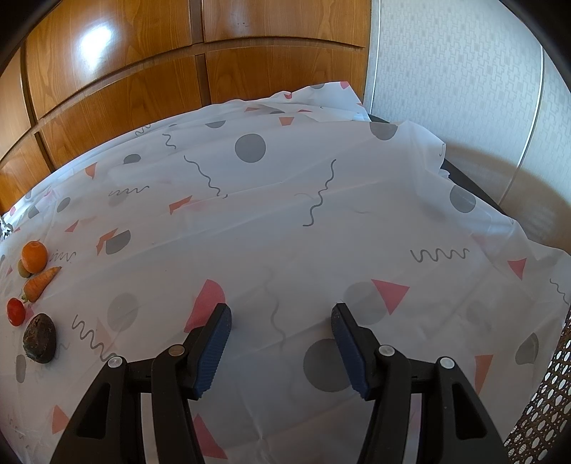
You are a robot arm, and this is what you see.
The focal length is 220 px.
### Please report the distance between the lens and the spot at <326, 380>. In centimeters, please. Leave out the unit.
9.5

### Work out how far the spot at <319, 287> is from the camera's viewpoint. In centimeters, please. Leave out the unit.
13.1

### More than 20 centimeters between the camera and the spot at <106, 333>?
nope

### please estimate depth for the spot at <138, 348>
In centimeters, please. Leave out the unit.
10.3

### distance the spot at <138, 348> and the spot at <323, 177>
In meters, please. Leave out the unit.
0.204

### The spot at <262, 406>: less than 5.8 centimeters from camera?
nope

